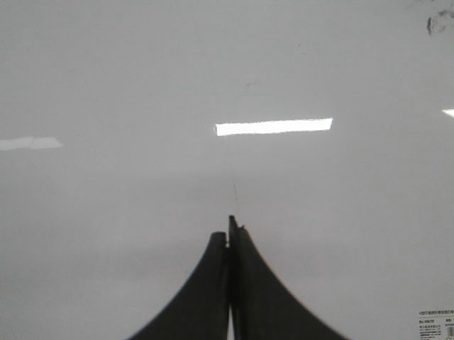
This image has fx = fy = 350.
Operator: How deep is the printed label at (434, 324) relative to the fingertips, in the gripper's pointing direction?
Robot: Around 120 millimetres to go.
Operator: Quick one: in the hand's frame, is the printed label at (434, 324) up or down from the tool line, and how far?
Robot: Go 150 millimetres down.
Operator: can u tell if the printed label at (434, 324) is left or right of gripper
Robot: Looks like right.
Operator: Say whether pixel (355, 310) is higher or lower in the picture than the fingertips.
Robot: Pixel (355, 310) is lower in the picture.
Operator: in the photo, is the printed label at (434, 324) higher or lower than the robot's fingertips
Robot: The printed label at (434, 324) is lower in the photo.
